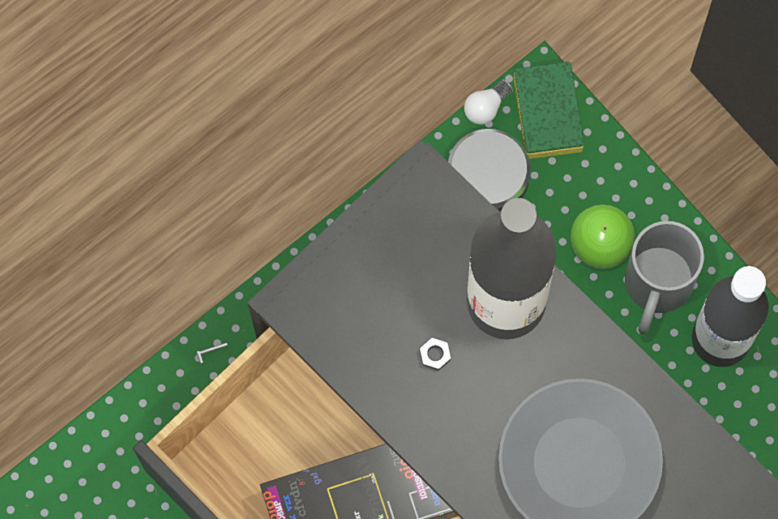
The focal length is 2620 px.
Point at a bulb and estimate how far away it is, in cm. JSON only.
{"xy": [486, 103], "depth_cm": 269.0}
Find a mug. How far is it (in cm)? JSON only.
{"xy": [663, 268], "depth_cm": 267.4}
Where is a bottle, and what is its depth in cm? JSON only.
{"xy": [510, 271], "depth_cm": 229.3}
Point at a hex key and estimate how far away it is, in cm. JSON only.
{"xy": [208, 350], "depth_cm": 265.7}
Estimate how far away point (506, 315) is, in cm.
240.4
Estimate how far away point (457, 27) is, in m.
3.486
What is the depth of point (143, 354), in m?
3.376
